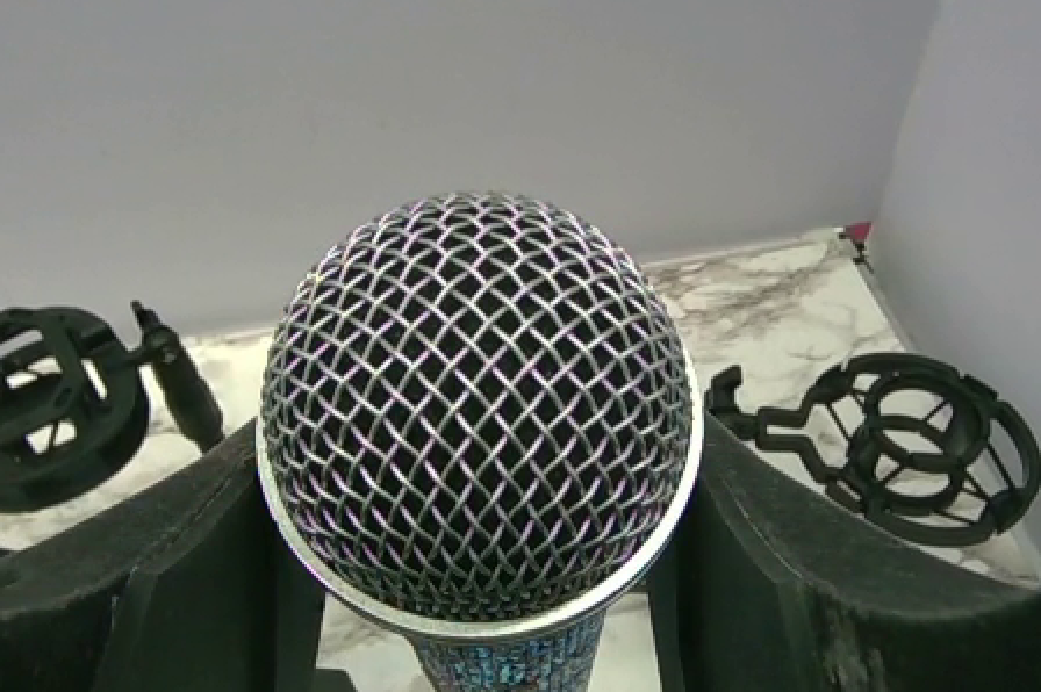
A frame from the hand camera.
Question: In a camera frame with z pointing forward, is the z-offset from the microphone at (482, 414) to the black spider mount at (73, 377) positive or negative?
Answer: positive

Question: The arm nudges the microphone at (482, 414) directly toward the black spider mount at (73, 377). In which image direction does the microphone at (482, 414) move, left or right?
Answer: left

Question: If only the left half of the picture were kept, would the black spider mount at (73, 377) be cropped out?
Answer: no

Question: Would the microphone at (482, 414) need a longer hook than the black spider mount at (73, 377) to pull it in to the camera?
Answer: no

